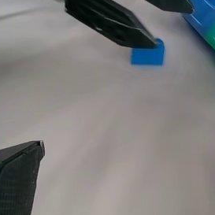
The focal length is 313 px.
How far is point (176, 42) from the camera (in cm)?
32.3
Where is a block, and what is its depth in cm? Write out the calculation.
Location: (147, 55)
Endpoints: (131, 52), (165, 52)
Span in the image = 165 - 131 = 34 px
Real span ≈ 3.2 cm
Depth = focal length * real span / span in the image = 313 * 3.2 / 34 = 29.5 cm
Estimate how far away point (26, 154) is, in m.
0.085
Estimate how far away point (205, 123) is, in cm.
24.0
